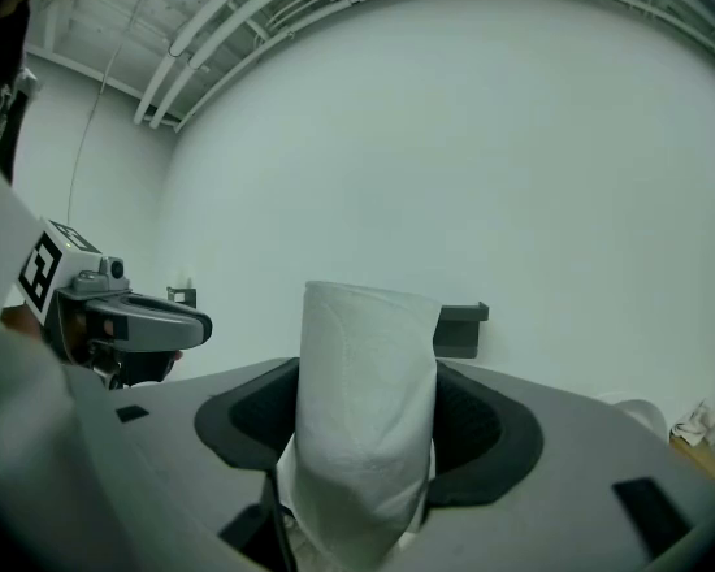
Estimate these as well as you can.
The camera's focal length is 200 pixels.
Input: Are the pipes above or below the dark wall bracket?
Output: Above
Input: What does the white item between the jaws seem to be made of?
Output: It seems to be made of paper or a thin, soft cloth.
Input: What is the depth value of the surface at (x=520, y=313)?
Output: 321 mm
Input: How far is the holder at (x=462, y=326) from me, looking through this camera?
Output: 359 mm
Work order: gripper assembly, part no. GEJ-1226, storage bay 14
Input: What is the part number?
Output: It's GEJ-1226
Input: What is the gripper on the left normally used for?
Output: It is normally used for grasping and moving objects.
